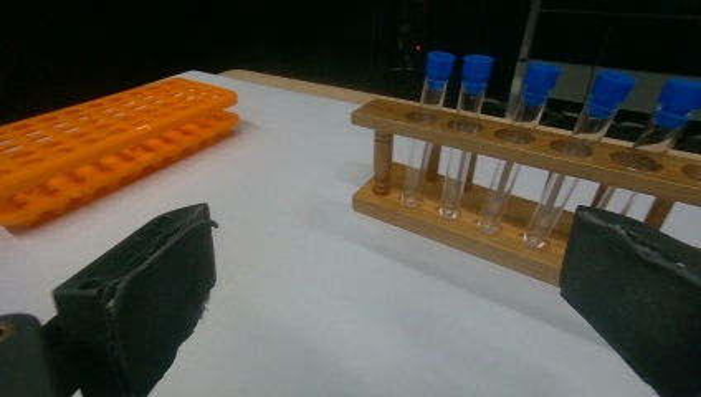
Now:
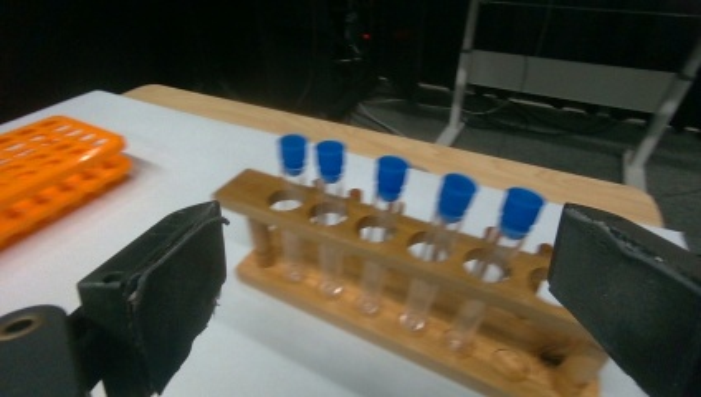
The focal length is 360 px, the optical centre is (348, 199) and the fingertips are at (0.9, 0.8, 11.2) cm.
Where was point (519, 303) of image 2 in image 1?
[678, 186]
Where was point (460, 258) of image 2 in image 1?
[606, 156]
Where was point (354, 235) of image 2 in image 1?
[498, 139]
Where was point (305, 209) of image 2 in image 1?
[443, 123]
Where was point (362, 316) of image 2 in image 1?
[483, 235]
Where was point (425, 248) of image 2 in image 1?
[568, 149]
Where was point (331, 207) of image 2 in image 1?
[466, 123]
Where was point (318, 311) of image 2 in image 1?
[435, 232]
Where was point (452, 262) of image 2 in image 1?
[598, 157]
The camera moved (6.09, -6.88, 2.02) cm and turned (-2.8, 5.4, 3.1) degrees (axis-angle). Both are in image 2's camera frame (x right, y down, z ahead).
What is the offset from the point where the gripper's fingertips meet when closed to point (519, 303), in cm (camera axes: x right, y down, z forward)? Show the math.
Match in image 1: (678, 186)
Lens distortion: small
Corrected for the turn = (678, 186) rotated by (2.8, -5.4, -3.1) degrees = (620, 154)
Shift in y = 154 - 303 = -149 px
Pixels from centre = 154 - 199 = -45 px
Depth = (focal length × move down - pixels from centre × move ahead) / shift = (360 × (-6.88) - (-45) × 2.02) / (-149) = (-2476.8 - (-90.9)) / (-149) = -2385.9 / (-149) = 16.0 cm
Right of the camera = (x - centre x) × depth / focal length = (519 - 348) × 16.0 / 360 = 7.6 cm
Down from the camera = (y - centre y) × depth / focal length = (303 - 199) × 16.0 / 360 = 4.6 cm
From the fingertips = (right, down, depth) - fingertips = (7.6, 4.6, 16.0) - (0.9, 0.8, 11.2) = (6.7, 3.8, 4.8) cm
Between the fingers? no
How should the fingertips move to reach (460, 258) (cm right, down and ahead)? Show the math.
Match in image 1: (606, 156)
Lens distortion: small
Corrected for the turn = (606, 156) rotated by (2.8, -5.4, -3.1) degrees = (557, 129)
Shift in y = 129 - 258 = -129 px
Pixels from centre = 129 - 199 = -70 px
Depth = (focal length × move down - pixels from centre × move ahead) / shift = (360 × (-6.88) - (-70) × 2.02) / (-129) = (-2476.8 - (-141.4)) / (-129) = -2335.4 / (-129) = 18.1 cm
Right of the camera = (x - centre x) × depth / focal length = (460 - 348) × 18.1 / 360 = 5.6 cm
Down from the camera = (y - centre y) × depth / focal length = (258 - 199) × 18.1 / 360 = 3.0 cm
From the fingertips = (right, down, depth) - fingertips = (5.6, 3.0, 18.1) - (0.9, 0.8, 11.2) = (4.7, 2.2, 6.9) cm
Between the fingers? no
